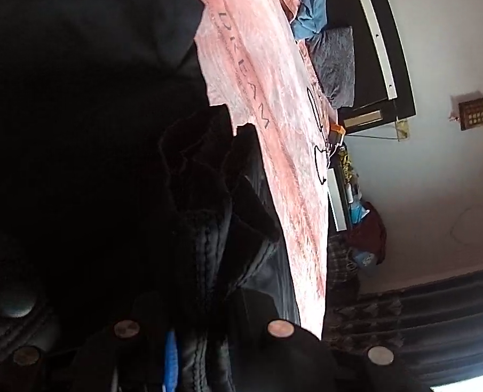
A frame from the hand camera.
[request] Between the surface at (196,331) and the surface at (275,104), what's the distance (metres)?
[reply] 0.591
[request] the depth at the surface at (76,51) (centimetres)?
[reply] 14.1
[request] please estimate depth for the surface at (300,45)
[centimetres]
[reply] 141.6
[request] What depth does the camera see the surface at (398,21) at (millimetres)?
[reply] 1606
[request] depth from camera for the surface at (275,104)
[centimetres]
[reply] 63.0
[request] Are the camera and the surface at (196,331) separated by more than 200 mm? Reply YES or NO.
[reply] NO
